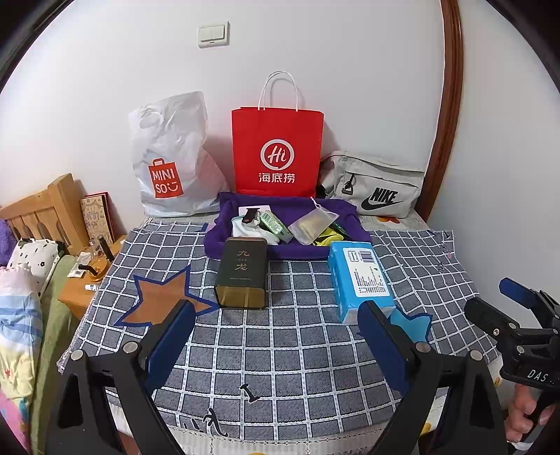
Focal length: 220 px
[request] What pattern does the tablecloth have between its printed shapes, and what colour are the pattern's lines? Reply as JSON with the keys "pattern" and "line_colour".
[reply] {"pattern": "grid", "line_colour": "black"}
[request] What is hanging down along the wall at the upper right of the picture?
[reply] A brown curtain
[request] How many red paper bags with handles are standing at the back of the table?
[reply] One
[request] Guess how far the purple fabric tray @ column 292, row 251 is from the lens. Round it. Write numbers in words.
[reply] Forty-three centimetres
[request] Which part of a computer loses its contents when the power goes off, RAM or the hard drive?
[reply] RAM
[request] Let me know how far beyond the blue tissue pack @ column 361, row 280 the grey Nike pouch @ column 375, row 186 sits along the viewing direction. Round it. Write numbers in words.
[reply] Twenty-two centimetres
